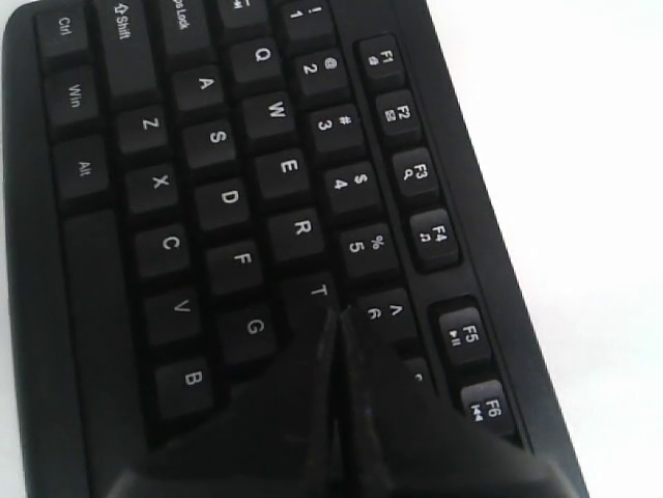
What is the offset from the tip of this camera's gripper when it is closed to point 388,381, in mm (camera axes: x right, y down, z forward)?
(8, -9, -38)

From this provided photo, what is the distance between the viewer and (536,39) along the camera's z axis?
0.582 ft

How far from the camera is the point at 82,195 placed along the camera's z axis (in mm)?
151

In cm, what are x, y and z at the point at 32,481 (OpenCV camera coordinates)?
(-8.0, 6.8, 13.8)

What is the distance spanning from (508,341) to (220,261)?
82mm

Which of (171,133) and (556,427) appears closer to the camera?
(556,427)

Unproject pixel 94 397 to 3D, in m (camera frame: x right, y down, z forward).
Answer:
(-0.063, 0.046, 0.139)

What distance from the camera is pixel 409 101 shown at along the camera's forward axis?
15.4 cm

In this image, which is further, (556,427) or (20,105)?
(20,105)

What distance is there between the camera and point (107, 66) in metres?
0.160

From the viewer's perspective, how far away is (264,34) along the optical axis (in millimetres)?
162

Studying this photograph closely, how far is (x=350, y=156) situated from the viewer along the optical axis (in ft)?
0.499

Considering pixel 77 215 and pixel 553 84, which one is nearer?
pixel 77 215

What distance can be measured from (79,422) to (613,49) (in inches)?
7.97

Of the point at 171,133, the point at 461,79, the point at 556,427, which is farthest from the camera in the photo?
the point at 461,79

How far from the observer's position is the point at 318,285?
14.2cm

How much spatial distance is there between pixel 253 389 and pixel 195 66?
11.4 cm

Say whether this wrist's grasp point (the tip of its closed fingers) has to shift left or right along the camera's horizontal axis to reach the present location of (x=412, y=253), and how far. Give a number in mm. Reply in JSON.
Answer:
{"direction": "right", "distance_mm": 22}

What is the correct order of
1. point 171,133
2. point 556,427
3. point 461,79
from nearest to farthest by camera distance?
1. point 556,427
2. point 171,133
3. point 461,79

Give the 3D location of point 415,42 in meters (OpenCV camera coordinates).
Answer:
(0.027, -0.059, 0.161)

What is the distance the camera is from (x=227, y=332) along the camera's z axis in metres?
0.140

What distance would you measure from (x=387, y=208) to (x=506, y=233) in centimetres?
4.2

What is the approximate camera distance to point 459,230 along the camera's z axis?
5.78 inches

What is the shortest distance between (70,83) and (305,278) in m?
0.096

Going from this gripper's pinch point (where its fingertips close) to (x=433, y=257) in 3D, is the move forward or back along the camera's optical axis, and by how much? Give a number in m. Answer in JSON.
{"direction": "forward", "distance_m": 0.022}

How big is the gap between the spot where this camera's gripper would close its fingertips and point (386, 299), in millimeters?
28

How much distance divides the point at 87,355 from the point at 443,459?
116mm
